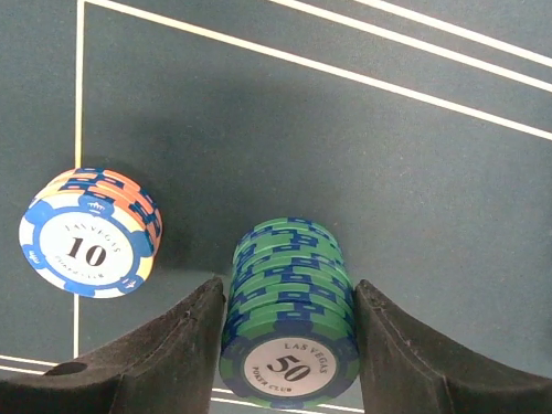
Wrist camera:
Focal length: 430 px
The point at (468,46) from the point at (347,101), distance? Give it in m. 0.036
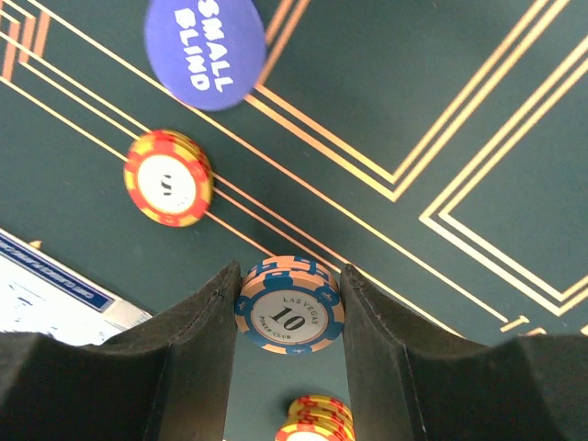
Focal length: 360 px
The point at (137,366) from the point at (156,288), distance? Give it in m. 0.159
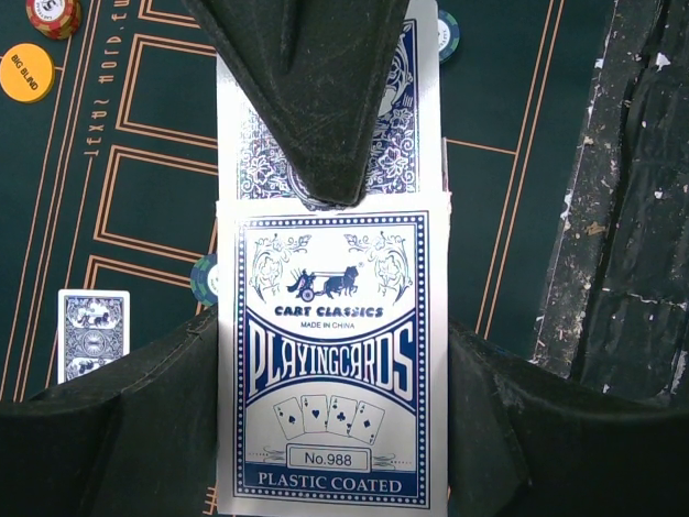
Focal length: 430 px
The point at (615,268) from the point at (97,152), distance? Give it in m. 0.416
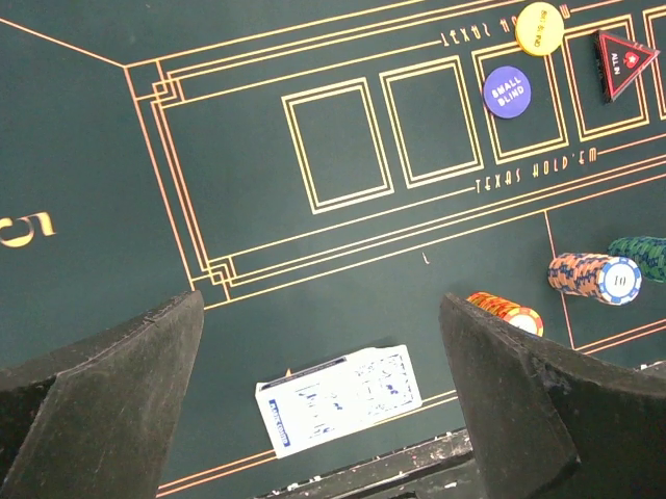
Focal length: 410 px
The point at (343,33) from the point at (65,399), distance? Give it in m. 0.372
